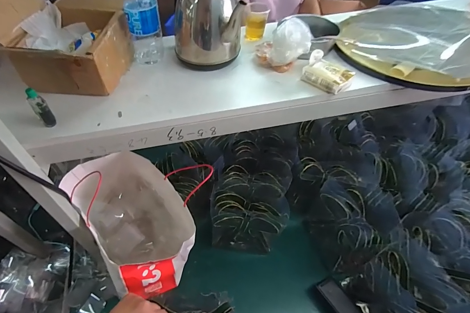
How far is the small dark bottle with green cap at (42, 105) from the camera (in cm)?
41.9
